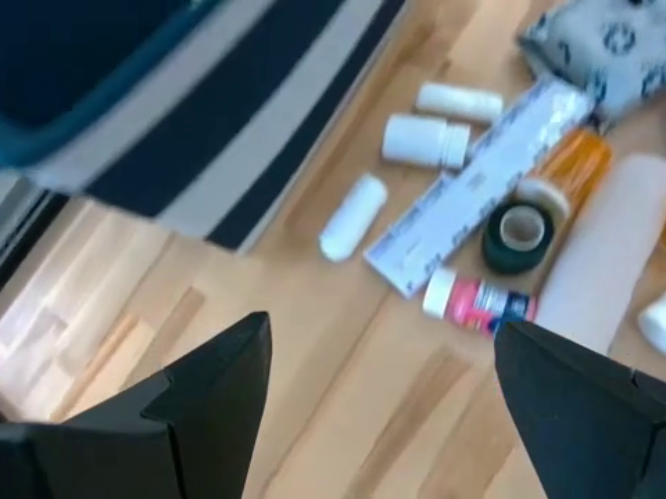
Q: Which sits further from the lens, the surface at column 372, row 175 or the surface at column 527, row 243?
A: The surface at column 372, row 175.
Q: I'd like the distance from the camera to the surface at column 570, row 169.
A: 34.2 centimetres.
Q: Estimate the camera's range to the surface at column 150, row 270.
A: 44.3 centimetres.
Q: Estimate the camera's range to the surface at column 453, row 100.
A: 40.1 centimetres.
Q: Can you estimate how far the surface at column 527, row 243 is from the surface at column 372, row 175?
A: 15.7 centimetres.
